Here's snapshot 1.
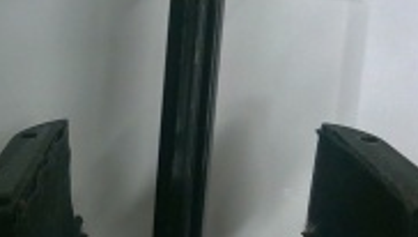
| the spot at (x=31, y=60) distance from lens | 13.2 centimetres |
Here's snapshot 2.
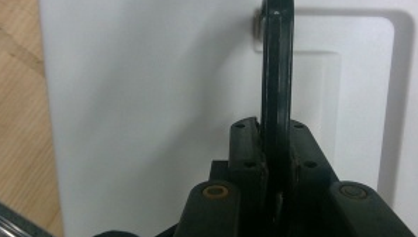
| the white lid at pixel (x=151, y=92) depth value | 11.9 centimetres |
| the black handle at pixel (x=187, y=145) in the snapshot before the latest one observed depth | 8.9 centimetres |
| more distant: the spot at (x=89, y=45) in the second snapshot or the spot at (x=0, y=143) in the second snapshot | the spot at (x=0, y=143) in the second snapshot |
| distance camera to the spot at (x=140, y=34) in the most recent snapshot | 11.4 centimetres |
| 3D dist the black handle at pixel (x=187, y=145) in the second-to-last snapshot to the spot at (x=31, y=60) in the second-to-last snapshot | 6.5 centimetres |
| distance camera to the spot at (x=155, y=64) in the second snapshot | 11.6 centimetres |
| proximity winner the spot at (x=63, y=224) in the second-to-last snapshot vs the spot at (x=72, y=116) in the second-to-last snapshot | the spot at (x=63, y=224) in the second-to-last snapshot |
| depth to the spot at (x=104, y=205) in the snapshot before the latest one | 13.3 centimetres |
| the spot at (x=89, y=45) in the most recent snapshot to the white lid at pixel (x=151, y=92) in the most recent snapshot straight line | 2.7 centimetres |
